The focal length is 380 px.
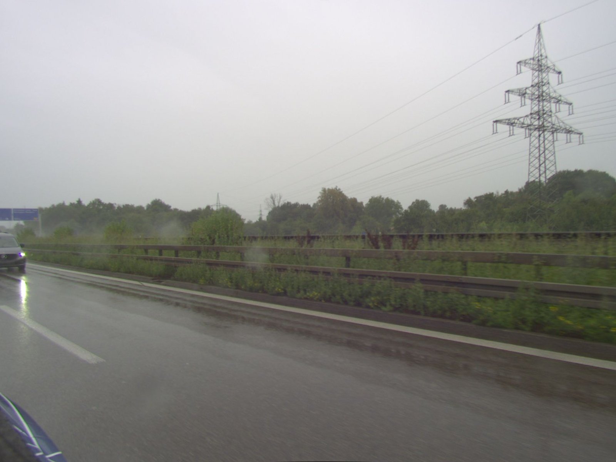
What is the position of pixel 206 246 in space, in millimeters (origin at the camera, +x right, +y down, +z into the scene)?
(-3825, 570, 14846)

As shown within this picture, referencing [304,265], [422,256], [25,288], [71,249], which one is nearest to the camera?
[422,256]

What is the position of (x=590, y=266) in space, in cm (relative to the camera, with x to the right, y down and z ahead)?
(410, 51, 537)

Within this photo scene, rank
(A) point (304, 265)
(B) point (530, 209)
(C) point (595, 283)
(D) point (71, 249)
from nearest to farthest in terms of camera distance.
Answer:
(C) point (595, 283), (A) point (304, 265), (D) point (71, 249), (B) point (530, 209)

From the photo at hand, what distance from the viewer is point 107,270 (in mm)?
17101

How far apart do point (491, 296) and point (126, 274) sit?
45.6 ft

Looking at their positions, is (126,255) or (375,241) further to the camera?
(126,255)

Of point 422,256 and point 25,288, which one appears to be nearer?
point 422,256

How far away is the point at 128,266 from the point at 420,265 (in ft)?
40.8

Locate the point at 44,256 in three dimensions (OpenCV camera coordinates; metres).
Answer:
(-16.09, 1.50, 24.38)

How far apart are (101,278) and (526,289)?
561 inches

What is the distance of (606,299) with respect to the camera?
5026 millimetres

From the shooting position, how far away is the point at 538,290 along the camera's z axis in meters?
5.52

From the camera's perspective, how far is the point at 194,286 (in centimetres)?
1145

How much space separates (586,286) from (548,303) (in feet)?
1.82

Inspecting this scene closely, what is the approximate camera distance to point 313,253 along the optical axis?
9.18 metres

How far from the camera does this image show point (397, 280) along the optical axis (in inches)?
287

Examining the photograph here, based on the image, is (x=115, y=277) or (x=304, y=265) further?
(x=115, y=277)

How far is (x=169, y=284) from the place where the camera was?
1256 cm

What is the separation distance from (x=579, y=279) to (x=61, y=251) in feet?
84.1

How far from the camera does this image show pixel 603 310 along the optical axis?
5.08m

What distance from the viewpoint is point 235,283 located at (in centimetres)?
1078

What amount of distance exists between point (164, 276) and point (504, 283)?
11.5 metres
